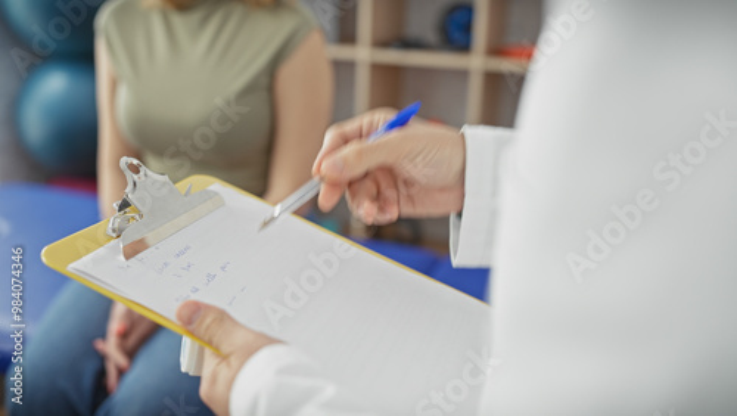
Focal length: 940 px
**Question:** Depth estimate for the blue pen @ (x=316, y=182), please.
**Answer:** 65.1 cm

**Question:** What's the z-distance of the spot at pixel (x=347, y=279) from the camera?
**Answer:** 61.9 cm

**Question:** Estimate the camera's range to the yellow clipboard @ (x=100, y=238).
**Answer:** 56.5 cm

**Question:** Pick the nearer of the white coat sleeve @ (x=478, y=195) and the spot at pixel (x=565, y=250).
**Answer:** the spot at pixel (x=565, y=250)

**Question:** Of the spot at pixel (x=572, y=279) and the spot at pixel (x=336, y=171), which is a longer way from the camera?
**Answer:** the spot at pixel (x=336, y=171)

**Question:** How far apart are the white coat sleeve @ (x=478, y=195) and the blue pen @ (x=316, y=182) in real space, point to point?
**Answer:** 11.9 cm

